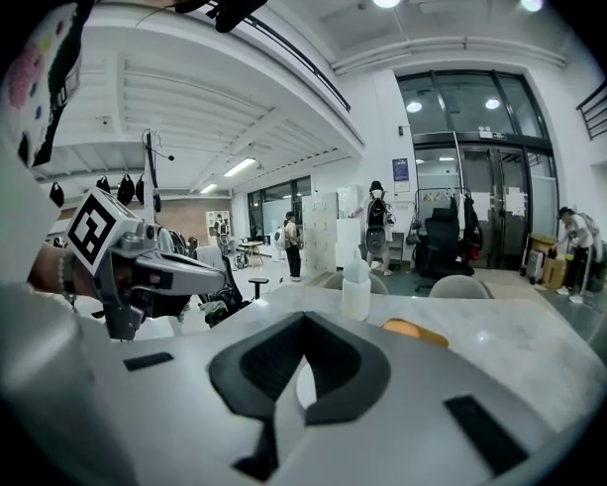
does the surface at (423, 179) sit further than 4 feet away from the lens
Yes.
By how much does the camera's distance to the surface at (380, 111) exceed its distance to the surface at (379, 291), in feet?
About 5.7 feet.
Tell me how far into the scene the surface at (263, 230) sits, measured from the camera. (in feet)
About 15.3 feet.
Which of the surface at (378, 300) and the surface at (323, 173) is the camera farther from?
The surface at (323, 173).
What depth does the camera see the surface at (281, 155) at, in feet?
About 10.4 feet.
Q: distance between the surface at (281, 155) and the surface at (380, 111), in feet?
About 7.9 feet.
